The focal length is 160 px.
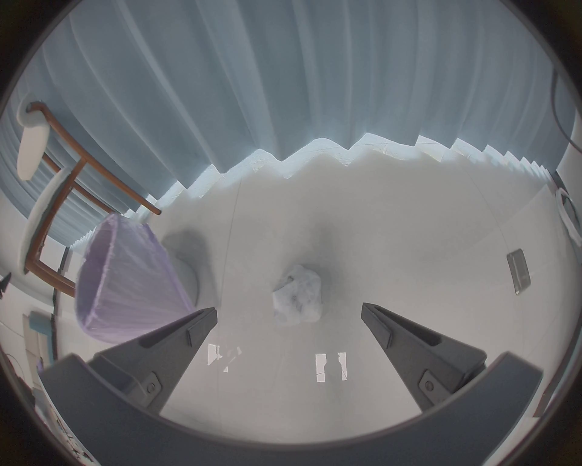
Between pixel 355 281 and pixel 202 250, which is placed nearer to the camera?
pixel 355 281

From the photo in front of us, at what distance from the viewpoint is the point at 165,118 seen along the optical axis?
1.096 feet

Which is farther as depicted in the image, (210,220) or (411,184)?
(210,220)

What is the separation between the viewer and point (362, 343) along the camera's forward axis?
0.232m

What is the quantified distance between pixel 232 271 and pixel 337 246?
0.819 ft

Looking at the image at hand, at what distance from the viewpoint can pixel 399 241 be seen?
0.299 m

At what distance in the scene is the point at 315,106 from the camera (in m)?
0.381

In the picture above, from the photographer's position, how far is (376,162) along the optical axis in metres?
0.417

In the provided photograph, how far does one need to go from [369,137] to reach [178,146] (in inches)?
26.26

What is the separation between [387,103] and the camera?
12.45 inches

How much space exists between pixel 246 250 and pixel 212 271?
106 mm

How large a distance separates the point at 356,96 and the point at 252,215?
0.414 meters

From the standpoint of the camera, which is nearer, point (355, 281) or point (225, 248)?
point (355, 281)

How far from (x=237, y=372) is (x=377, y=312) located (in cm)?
33.6

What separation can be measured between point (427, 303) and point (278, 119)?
0.536 metres

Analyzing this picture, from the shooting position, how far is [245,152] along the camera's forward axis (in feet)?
1.617

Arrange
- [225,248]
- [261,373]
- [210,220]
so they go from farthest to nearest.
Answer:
[210,220] > [225,248] > [261,373]

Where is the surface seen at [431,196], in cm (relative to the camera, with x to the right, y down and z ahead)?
(37.9, -10.0, 32.3)

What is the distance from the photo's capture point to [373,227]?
32.8cm

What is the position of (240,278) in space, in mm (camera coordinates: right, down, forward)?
(-114, 103, 347)

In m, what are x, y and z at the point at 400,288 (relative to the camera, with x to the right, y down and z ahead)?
(0.218, 0.107, 0.258)

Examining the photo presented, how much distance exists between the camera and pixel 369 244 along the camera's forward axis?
12.36 inches

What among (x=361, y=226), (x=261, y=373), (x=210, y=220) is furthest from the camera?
(x=210, y=220)
